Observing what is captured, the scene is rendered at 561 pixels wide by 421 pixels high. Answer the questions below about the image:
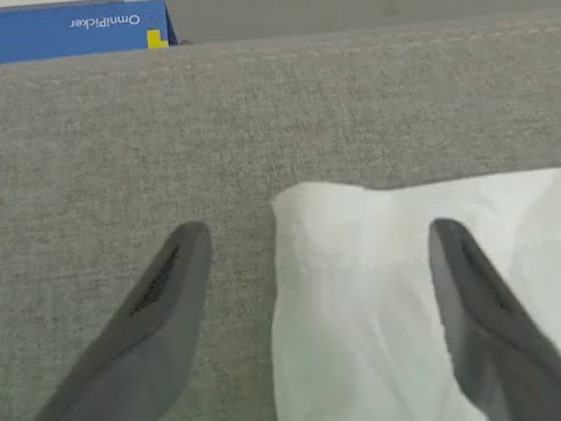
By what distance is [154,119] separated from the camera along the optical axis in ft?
0.47

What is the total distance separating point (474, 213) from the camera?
0.433ft

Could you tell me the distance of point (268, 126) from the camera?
0.471ft

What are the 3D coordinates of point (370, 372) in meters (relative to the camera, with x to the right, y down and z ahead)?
(0.019, 0.035, 0.121)

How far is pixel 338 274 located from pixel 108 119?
2.77 inches

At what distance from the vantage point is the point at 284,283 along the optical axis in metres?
0.13

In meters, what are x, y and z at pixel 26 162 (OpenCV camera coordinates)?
(-0.062, -0.012, 0.138)

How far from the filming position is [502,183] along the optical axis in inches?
5.36

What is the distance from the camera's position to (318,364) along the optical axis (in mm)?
123

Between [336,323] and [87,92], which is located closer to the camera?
[336,323]

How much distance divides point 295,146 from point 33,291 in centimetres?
7.0

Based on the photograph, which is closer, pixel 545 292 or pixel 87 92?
pixel 545 292

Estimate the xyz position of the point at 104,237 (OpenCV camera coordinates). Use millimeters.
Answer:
(-41, 6, 131)

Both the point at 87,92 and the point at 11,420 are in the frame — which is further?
the point at 87,92

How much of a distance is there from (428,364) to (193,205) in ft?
0.21

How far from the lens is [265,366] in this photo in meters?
0.12

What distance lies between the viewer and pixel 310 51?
0.505 ft

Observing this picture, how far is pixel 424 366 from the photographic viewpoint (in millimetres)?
121

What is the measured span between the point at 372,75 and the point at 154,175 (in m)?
0.06

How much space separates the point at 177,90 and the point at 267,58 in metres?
0.03

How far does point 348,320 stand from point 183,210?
0.05 metres
